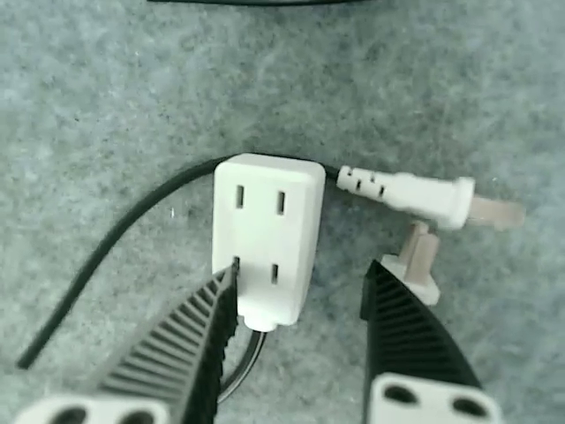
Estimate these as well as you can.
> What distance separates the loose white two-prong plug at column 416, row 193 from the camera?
Depth: 11.8 centimetres.
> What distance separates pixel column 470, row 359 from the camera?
Depth: 14.3 centimetres.
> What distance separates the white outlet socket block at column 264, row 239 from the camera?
Depth: 11.3 centimetres.
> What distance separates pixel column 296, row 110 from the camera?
Depth: 13.1 centimetres.
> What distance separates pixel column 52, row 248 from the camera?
Depth: 14.1 centimetres.
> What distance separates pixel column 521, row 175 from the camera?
Depth: 13.2 centimetres.
